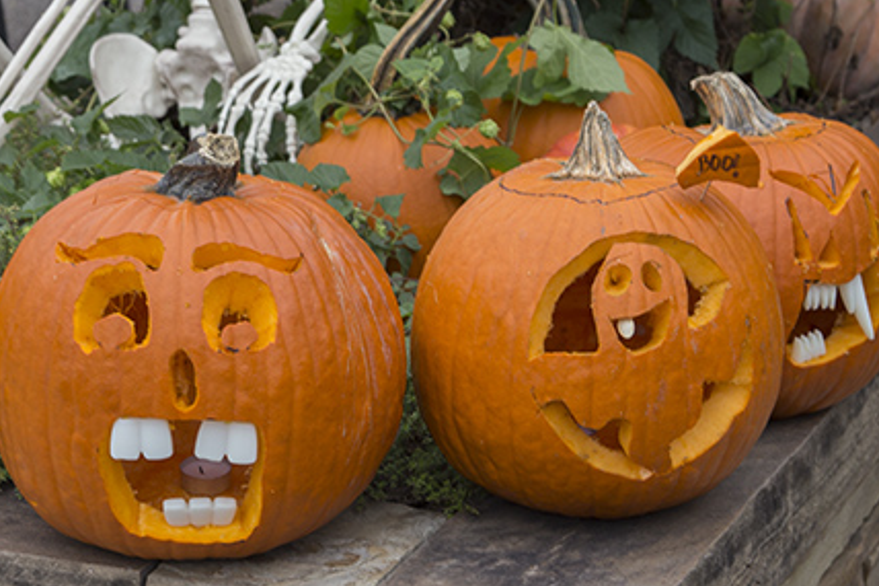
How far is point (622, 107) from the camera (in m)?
2.650
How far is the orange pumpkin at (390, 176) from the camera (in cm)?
247.5
